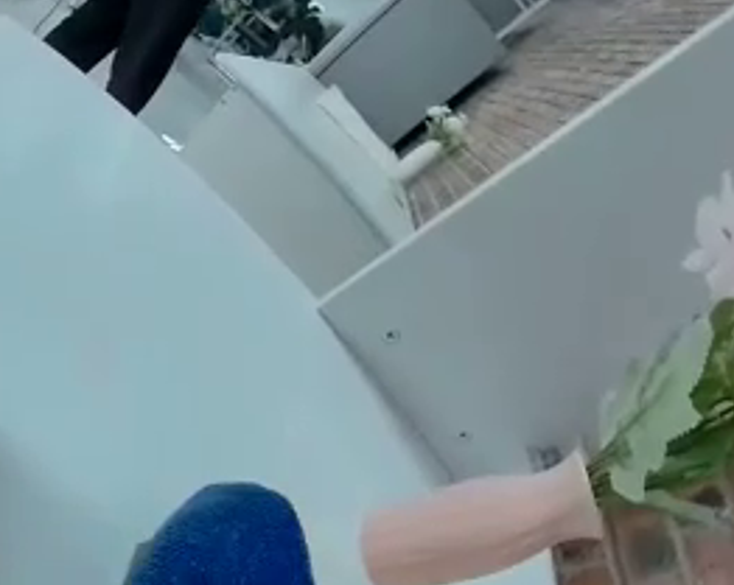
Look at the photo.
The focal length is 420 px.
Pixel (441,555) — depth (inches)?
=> The z-distance from the camera to pixel (441,555) is 8.8 inches.
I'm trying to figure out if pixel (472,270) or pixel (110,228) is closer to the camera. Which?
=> Of pixel (472,270) and pixel (110,228), nearest the camera position is pixel (110,228).
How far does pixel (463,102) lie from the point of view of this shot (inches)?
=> In camera coordinates, pixel (463,102) has a depth of 88.5 inches.
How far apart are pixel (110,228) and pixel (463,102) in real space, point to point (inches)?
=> The distance from pixel (110,228) to pixel (463,102) is 90.2 inches.
